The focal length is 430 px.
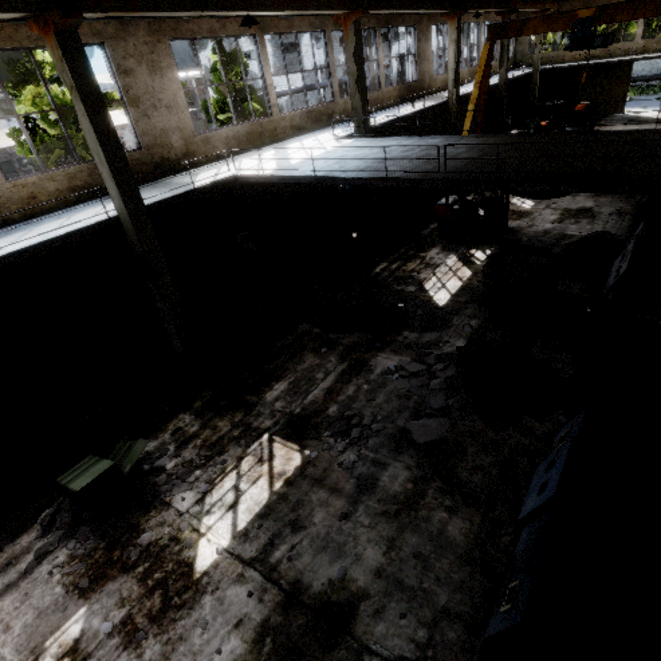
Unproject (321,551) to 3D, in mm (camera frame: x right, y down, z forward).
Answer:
(-123, 3491, 6726)

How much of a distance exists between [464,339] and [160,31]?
1235 cm

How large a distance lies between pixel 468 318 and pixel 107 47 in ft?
39.6

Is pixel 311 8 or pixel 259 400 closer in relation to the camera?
pixel 259 400

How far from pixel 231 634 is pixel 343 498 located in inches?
101

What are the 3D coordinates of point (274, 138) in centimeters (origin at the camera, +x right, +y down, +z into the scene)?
(-213, -747, 1703)

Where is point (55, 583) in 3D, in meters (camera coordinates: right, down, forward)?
(-4.36, 4.06, 7.08)

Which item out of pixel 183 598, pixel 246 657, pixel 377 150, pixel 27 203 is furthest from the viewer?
pixel 377 150

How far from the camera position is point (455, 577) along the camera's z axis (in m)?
6.03

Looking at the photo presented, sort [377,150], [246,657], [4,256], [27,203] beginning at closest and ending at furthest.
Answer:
[246,657] < [4,256] < [27,203] < [377,150]

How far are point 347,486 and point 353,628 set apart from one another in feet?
7.59

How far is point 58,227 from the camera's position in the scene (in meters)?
10.2

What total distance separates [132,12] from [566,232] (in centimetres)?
1480

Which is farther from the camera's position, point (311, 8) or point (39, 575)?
point (311, 8)

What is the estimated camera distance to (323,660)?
17.9 ft

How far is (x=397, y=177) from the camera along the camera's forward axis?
9.70 metres

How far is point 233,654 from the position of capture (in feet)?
18.8

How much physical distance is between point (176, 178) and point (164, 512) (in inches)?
386

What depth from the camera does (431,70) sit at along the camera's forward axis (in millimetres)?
25534

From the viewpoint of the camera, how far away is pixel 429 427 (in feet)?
28.1

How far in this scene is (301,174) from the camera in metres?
11.4

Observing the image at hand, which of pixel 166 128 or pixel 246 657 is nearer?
pixel 246 657

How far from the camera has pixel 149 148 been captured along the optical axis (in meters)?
13.3
